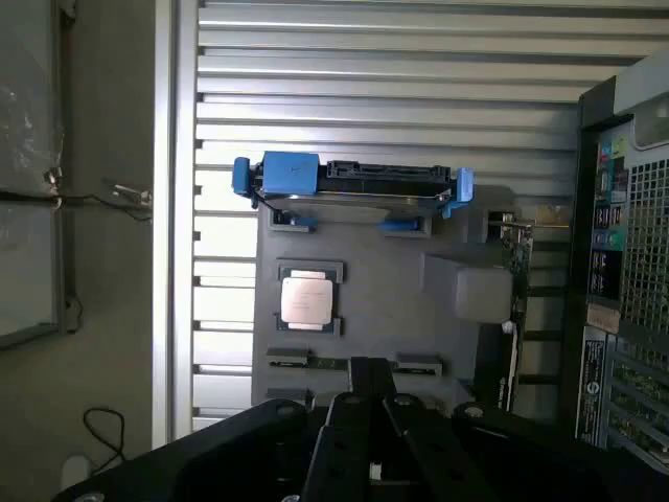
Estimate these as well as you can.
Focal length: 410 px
Q1. For my depth test, please say which of the spot at (545, 197) and the spot at (148, 179) is the farther object.
A1. the spot at (148, 179)

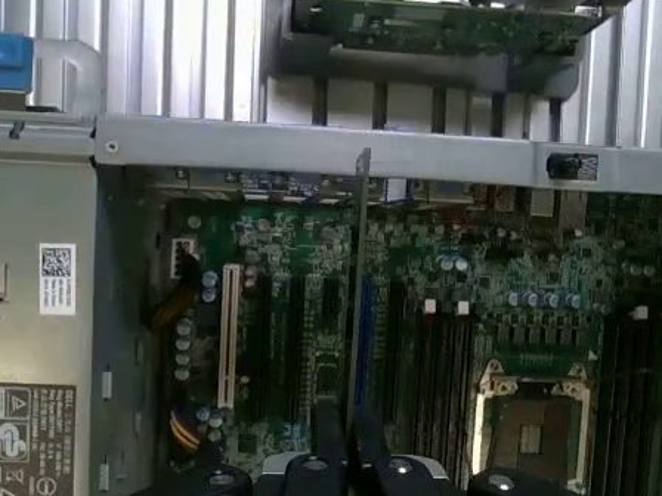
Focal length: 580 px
Q2. For my depth test, please say which of the spot at (525, 242) and the spot at (435, 173) is the farther object.
A2. the spot at (525, 242)

